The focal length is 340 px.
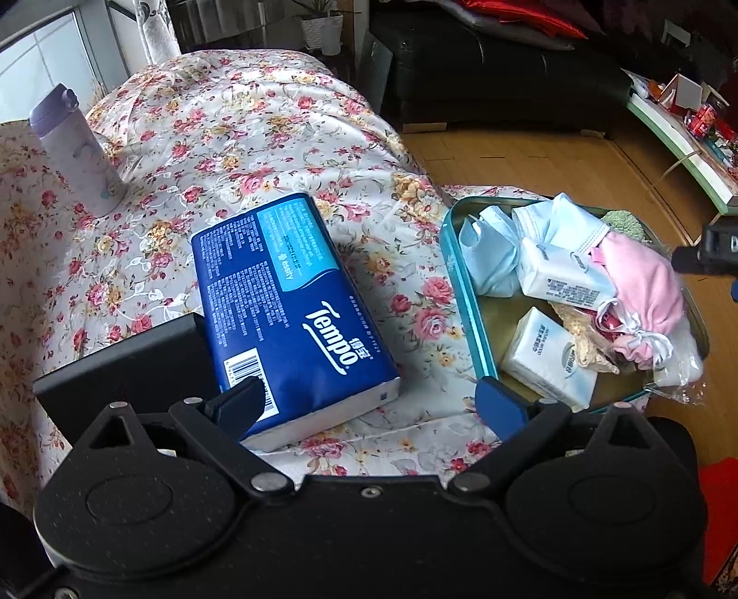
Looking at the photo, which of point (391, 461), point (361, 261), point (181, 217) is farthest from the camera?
point (181, 217)

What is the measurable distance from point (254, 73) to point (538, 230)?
544 millimetres

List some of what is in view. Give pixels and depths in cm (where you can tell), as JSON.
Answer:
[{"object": "teal-rimmed metal tin", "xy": [455, 272], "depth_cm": 25.5}, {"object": "black box", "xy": [125, 364], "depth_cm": 17.6}, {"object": "floral cloth", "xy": [258, 125], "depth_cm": 39.3}, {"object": "lavender bottle", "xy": [76, 152]}, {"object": "blue Tempo tissue pack", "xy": [291, 304], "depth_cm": 19.1}, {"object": "pink cloth pouch", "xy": [646, 286], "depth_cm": 19.4}]

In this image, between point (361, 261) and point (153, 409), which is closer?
point (153, 409)

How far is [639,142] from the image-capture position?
1.141 m

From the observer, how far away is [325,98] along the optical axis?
41.2cm

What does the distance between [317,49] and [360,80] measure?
205 mm

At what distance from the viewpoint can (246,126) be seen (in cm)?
39.8

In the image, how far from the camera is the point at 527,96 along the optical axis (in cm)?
91.8

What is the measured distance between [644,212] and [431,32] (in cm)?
92.5

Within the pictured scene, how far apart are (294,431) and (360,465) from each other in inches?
2.03

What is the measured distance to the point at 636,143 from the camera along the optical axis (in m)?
1.131

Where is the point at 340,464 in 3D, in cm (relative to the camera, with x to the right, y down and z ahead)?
(-2.0, 10.5, 20.2)

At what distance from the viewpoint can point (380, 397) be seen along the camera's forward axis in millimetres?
194

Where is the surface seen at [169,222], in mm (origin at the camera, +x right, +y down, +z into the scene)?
(-214, -82, 311)

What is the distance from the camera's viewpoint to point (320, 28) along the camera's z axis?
80.4 centimetres

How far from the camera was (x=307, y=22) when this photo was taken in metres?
0.784

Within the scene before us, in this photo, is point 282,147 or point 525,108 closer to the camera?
point 282,147
